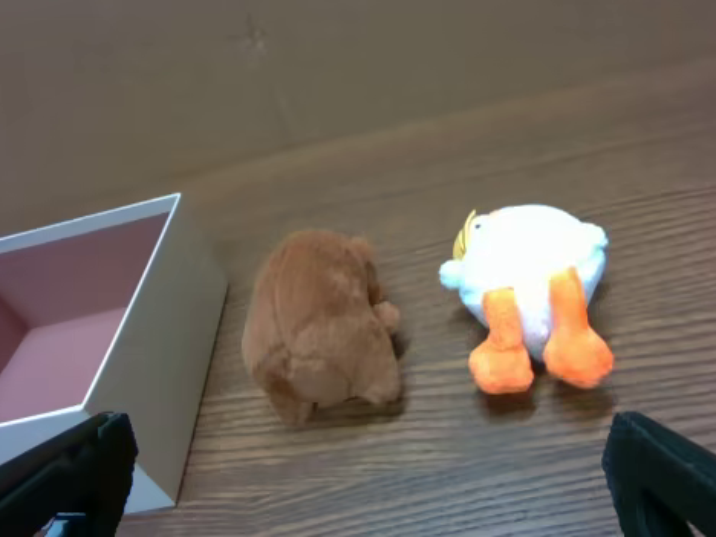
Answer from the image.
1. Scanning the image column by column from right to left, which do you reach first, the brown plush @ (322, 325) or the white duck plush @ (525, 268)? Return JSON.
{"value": "the white duck plush"}
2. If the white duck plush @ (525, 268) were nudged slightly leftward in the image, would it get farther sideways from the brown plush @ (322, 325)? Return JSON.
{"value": "no"}
